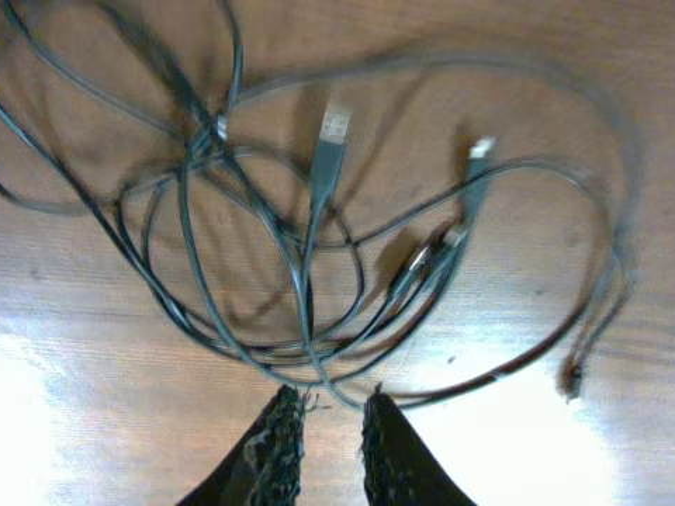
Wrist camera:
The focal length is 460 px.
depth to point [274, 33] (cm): 21.1
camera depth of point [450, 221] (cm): 24.8
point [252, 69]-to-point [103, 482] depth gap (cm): 6.3
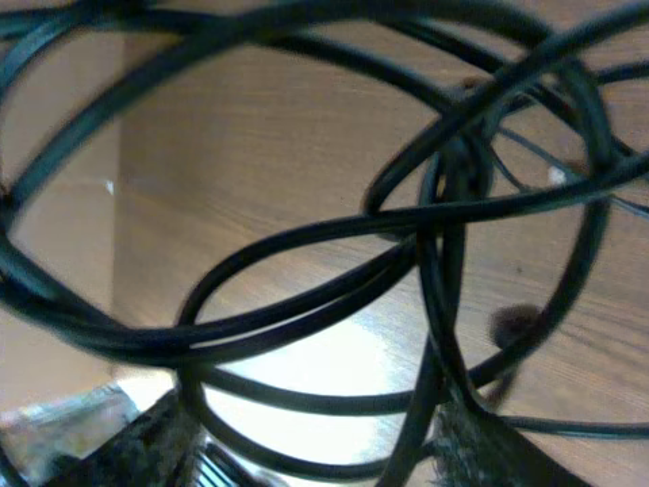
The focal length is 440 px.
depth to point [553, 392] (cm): 31.7
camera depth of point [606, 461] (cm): 29.6
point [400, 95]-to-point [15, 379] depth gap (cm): 36.6
